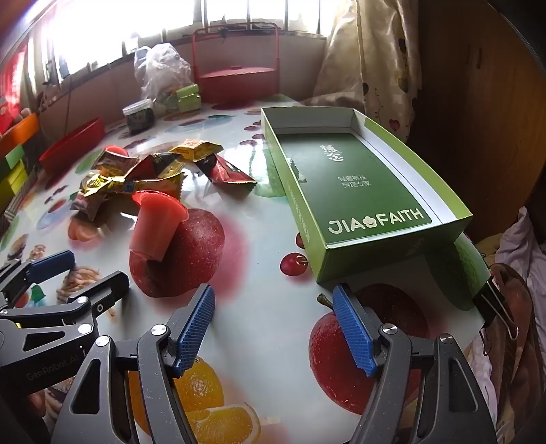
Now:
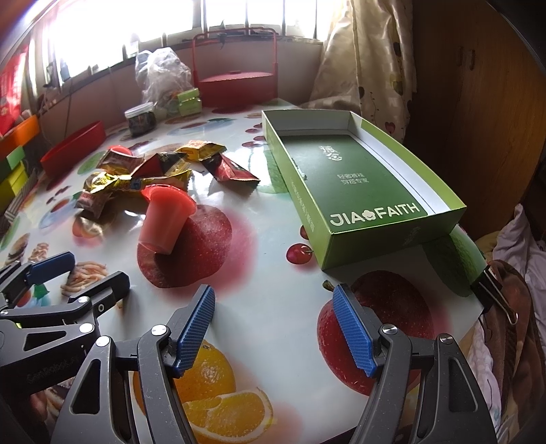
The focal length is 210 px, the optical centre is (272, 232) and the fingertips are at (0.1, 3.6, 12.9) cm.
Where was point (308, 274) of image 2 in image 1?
[303, 287]
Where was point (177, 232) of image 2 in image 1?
[168, 238]
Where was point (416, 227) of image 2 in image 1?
[420, 239]
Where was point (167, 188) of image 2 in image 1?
[156, 194]
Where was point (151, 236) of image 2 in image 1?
[141, 244]
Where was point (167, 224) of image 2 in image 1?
[158, 231]
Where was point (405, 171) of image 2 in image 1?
[409, 174]
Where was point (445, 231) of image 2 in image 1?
[450, 240]
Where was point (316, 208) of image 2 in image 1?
[311, 218]
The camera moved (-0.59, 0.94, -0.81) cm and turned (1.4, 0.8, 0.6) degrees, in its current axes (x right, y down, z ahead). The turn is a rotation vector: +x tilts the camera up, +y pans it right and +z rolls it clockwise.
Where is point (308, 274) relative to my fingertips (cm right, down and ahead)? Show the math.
In image 1: (303, 287)
Lens distortion: small
With the camera's turn undone = (303, 287) rotated by (-1.4, -0.8, -0.6) degrees = (301, 292)
Shift in y = 292 - 274 = 18 px
Pixels from centre = 292 - 232 = 60 px
Depth = (focal length * move down - pixels from centre * move ahead) / shift = (210 * 0.94 - 60 * (-0.81)) / 18 = (197.4 - (-48.6)) / 18 = 246 / 18 = 13.7 cm
Right of the camera = (x - centre x) * depth / focal length = (308 - 272) * 13.7 / 210 = 2.3 cm
Down from the camera = (y - centre y) * depth / focal length = (274 - 232) * 13.7 / 210 = 2.7 cm
From the fingertips = (right, down, depth) - fingertips = (2.3, 2.7, 13.7) - (0.1, 3.6, 12.9) = (2.2, -0.9, 0.8) cm
Between the fingers? maybe
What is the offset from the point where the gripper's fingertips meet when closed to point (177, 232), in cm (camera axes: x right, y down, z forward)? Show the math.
In image 1: (168, 238)
Lens distortion: too large to triangulate
Estimated depth: about 14.6 cm
Right of the camera: about -7.1 cm
Down from the camera: about 0.0 cm
From the fingertips = (right, down, depth) - fingertips = (-7.1, 0.0, 14.6) - (0.1, 3.6, 12.9) = (-7.2, -3.6, 1.7) cm
Between the fingers? no
